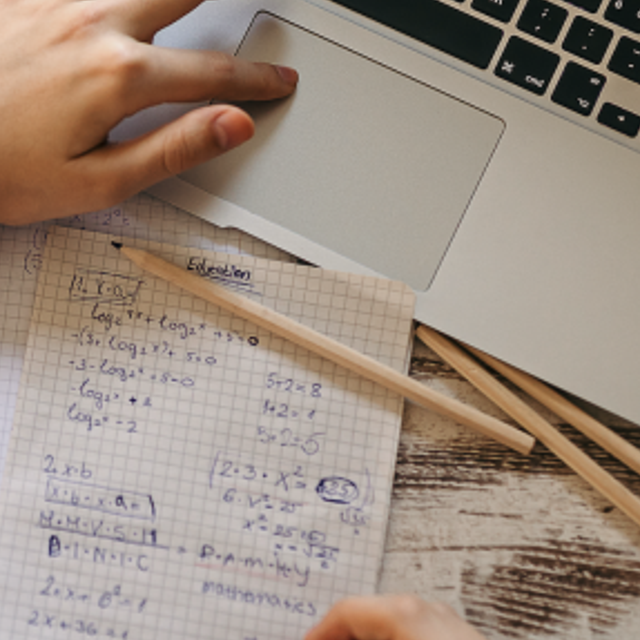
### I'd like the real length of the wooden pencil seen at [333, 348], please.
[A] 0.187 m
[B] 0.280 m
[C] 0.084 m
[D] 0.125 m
A

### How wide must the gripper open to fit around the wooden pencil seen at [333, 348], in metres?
0.007 m.

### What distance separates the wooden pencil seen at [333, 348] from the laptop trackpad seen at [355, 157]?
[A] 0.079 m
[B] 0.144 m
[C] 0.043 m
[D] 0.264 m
A

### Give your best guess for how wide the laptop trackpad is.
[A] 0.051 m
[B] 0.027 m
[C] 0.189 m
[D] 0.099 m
D

